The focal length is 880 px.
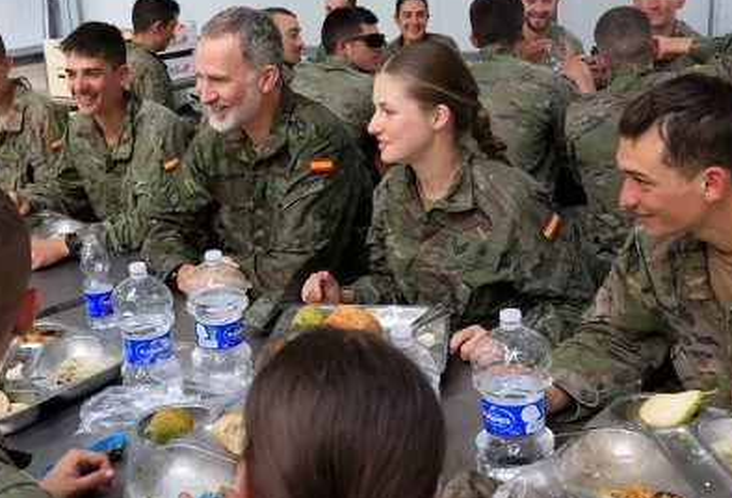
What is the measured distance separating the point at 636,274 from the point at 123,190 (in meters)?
2.46

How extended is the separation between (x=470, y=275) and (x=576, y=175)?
5.57 feet

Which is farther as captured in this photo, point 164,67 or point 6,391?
point 164,67

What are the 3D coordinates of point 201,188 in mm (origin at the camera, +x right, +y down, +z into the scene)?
(-629, -231, 3336)

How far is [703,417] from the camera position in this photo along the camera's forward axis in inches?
73.7

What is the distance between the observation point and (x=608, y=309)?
2.28m

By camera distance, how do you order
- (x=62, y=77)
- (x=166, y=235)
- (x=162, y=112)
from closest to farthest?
1. (x=166, y=235)
2. (x=162, y=112)
3. (x=62, y=77)

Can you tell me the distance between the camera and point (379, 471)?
99 cm

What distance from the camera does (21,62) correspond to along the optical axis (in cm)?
818

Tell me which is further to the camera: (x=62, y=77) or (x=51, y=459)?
(x=62, y=77)

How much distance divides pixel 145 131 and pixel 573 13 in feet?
12.1

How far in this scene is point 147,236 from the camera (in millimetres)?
3203

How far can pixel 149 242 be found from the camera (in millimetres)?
3153

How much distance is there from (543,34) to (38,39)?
5031 mm

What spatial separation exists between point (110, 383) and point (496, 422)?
1021 millimetres

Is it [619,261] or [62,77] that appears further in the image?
[62,77]

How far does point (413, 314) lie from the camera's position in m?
2.47

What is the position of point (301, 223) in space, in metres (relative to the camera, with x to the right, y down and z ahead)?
(-0.23, -0.09, 3.18)

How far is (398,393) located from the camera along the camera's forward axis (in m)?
1.03

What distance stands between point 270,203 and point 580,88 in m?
2.30

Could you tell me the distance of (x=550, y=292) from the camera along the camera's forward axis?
2.57 metres

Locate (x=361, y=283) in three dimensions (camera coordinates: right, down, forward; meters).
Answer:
(-0.02, 0.11, 2.80)

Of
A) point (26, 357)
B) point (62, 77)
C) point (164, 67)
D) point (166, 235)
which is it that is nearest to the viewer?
point (26, 357)
